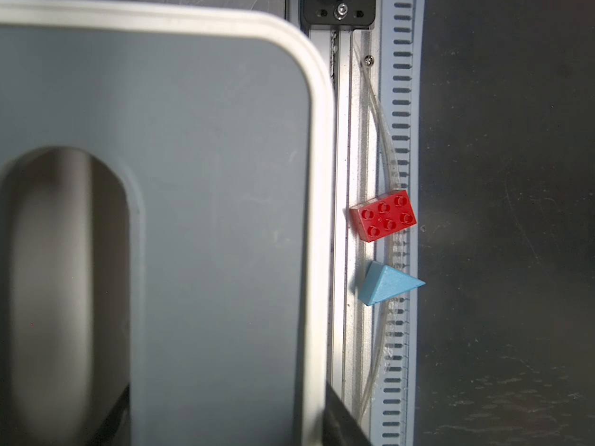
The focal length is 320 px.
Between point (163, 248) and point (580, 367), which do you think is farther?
point (580, 367)

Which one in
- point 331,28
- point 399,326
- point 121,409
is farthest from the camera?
point 399,326

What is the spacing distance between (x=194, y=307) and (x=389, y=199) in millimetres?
272

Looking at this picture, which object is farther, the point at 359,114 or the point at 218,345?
the point at 359,114

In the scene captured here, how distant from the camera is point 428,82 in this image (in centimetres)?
35.0

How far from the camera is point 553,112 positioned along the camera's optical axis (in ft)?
1.252

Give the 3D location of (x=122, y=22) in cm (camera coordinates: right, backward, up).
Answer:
(-3.9, -6.5, 4.2)

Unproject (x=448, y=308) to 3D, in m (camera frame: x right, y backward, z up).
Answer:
(0.147, -0.367, -0.080)

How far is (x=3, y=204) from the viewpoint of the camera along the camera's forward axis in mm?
63

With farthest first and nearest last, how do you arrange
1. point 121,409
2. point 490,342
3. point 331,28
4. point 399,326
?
point 490,342 > point 399,326 > point 331,28 > point 121,409

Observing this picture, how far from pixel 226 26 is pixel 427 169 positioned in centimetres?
31.6

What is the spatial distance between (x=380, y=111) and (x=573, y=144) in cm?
20.1

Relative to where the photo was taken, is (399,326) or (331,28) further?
(399,326)

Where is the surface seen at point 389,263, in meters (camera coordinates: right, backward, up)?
(0.087, -0.347, -0.038)

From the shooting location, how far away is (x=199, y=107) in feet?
0.233

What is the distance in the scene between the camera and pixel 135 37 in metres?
0.066

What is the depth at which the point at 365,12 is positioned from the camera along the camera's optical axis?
0.323m

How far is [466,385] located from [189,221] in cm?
39.1

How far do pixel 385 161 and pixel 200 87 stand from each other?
295 millimetres

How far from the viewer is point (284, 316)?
0.080m

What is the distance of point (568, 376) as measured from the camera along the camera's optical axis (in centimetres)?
40.2

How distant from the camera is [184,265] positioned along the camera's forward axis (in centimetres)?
7.3

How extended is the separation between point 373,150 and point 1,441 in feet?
1.092
